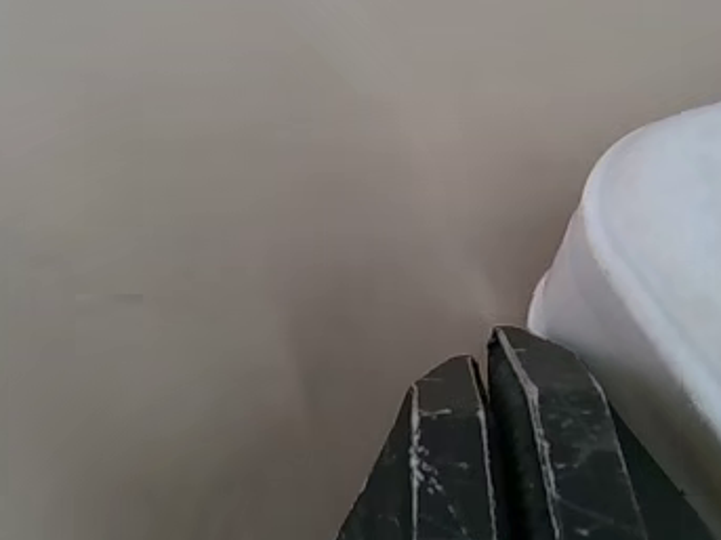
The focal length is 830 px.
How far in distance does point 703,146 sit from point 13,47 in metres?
0.109

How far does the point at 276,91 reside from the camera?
13.8 centimetres

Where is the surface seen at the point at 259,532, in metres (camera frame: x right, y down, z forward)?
(-0.011, 0.030, 0.093)

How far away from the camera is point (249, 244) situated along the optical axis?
0.119 meters

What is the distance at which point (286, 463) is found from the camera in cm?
9.8

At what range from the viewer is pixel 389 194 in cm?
12.6

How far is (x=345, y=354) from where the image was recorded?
109mm

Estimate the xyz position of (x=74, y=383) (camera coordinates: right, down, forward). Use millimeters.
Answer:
(-35, 14, 104)

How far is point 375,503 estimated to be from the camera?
0.067 meters

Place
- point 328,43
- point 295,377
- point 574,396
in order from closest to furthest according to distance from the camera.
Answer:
point 574,396
point 295,377
point 328,43

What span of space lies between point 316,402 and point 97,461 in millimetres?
27

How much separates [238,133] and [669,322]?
0.077 metres

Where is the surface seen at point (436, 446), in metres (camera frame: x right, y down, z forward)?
(0.007, 0.016, 0.072)

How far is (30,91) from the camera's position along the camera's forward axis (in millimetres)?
136

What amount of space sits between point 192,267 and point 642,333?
0.062 meters

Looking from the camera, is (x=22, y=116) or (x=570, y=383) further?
(x=22, y=116)

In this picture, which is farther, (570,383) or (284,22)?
(284,22)

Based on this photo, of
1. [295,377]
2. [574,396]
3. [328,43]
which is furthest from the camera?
[328,43]

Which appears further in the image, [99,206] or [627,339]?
[99,206]

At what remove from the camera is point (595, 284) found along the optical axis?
8.7cm

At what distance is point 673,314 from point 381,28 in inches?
3.48

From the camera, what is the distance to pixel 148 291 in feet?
0.372
